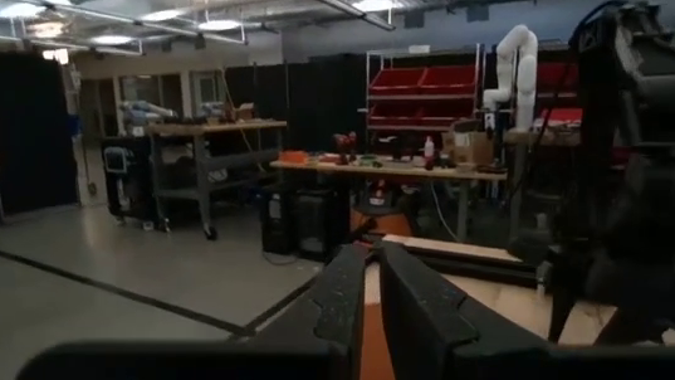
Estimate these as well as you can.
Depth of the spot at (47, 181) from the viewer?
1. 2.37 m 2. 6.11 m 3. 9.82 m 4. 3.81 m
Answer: 4.
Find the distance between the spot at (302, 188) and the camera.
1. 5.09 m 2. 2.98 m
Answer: 2.
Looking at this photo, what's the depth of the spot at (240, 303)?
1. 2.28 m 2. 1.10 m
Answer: 1.
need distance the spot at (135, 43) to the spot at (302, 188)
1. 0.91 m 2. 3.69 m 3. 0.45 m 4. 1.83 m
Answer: 2.
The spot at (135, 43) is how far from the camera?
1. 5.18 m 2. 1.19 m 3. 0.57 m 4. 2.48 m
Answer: 1.
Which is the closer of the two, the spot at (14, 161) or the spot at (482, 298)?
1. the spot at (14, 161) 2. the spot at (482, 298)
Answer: 2.
